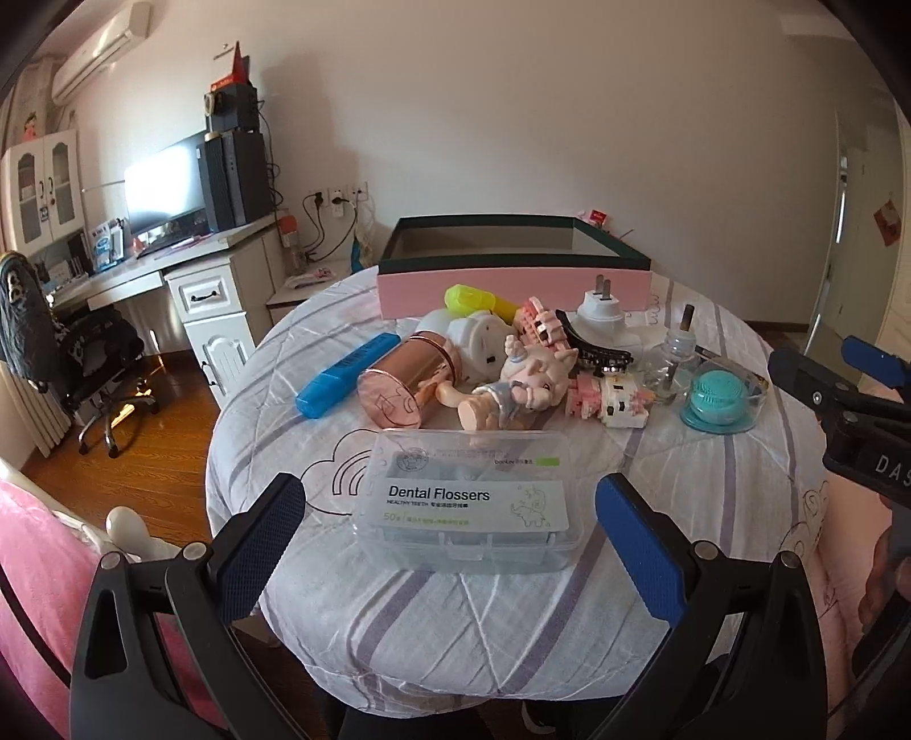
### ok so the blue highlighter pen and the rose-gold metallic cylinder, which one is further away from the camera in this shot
My answer is the blue highlighter pen.

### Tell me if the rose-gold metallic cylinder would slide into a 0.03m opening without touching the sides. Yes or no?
No.

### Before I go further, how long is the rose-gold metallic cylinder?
0.067m, roughly.

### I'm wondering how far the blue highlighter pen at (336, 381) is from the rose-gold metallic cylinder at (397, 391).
Around 0.061m.

